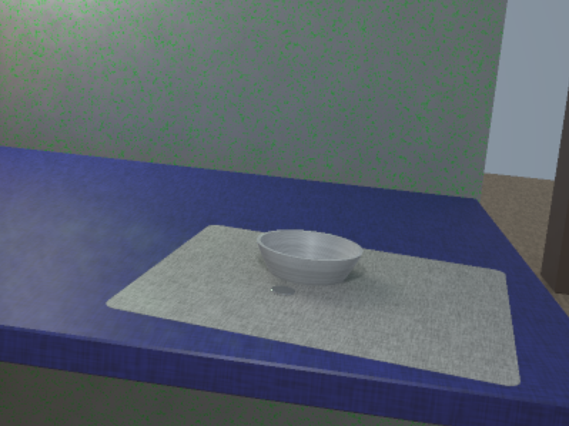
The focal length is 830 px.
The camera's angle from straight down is 77 deg.
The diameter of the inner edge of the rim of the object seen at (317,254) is 10 centimeters.
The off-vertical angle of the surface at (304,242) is 26 deg.
